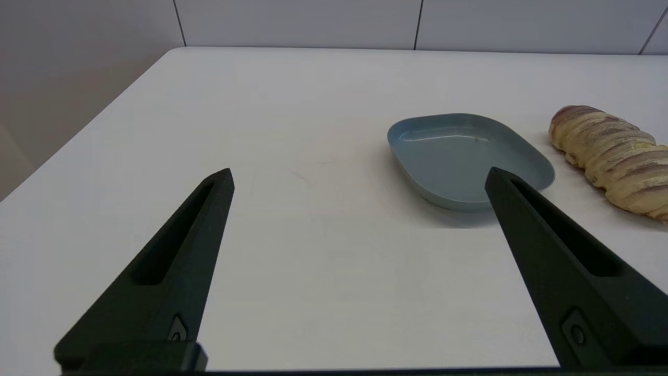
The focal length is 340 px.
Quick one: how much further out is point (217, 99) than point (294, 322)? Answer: 9 in
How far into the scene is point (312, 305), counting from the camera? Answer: 9 in
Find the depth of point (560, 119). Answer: 14 in
